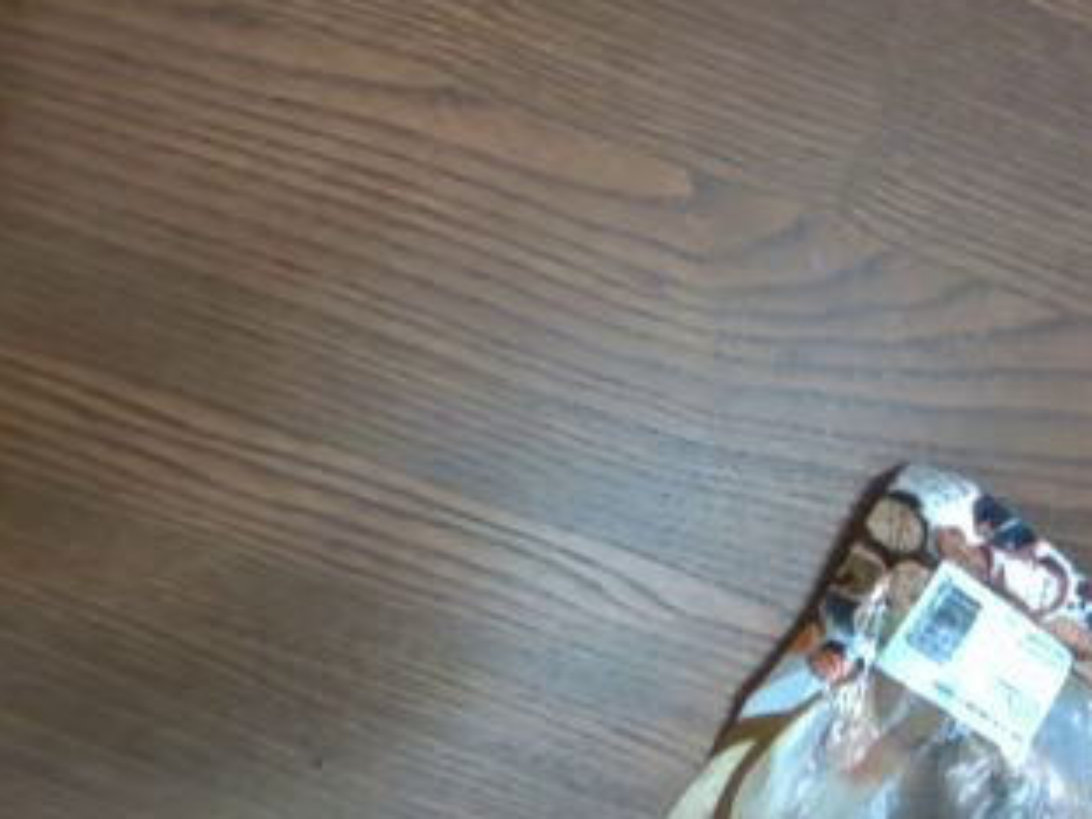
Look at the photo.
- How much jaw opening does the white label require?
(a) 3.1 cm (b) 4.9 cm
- (b)
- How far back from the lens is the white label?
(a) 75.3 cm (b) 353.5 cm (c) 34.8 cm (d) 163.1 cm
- (c)
